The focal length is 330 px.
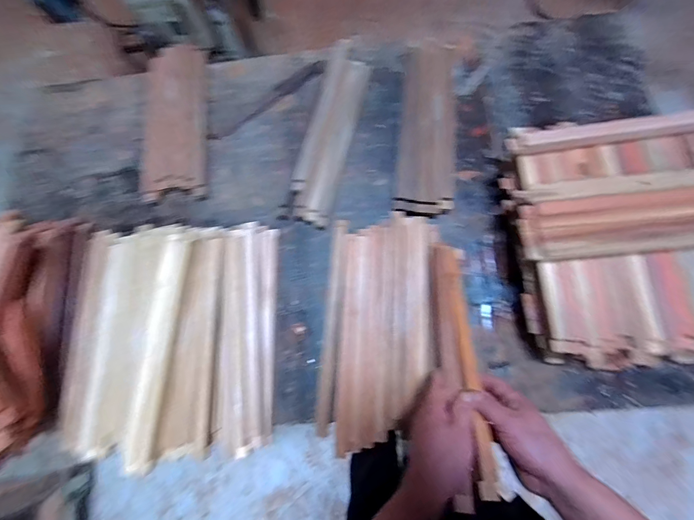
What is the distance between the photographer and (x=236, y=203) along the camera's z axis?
0.665 m

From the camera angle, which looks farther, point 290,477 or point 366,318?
point 290,477

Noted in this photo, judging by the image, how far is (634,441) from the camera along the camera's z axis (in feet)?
3.671

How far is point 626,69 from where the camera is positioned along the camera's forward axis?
2.084 feet

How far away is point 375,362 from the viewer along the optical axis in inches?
20.80

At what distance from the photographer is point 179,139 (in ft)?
2.143

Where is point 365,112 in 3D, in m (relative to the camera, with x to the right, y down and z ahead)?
(0.037, -0.301, 0.669)

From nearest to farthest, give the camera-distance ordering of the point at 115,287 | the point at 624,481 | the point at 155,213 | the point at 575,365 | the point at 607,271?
the point at 607,271, the point at 575,365, the point at 115,287, the point at 155,213, the point at 624,481

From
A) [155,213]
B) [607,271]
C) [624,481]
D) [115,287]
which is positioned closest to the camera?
[607,271]

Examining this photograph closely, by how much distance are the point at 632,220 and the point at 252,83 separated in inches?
29.39

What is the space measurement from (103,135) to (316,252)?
55.3cm

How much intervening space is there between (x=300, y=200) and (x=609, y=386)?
600mm

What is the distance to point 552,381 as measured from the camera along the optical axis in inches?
20.64

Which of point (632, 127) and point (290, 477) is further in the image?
point (290, 477)

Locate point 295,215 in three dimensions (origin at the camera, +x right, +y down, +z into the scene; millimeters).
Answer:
(-98, -84, 622)

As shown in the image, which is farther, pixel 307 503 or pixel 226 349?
pixel 307 503

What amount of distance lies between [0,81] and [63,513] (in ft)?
6.148

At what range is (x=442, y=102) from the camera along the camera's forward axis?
2.118ft

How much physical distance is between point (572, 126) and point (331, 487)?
1.247m

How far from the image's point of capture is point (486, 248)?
1.914 feet

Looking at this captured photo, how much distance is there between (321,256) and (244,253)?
137mm

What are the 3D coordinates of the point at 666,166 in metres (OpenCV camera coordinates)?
(0.492, -0.145, 0.507)

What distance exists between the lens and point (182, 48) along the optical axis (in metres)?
0.765
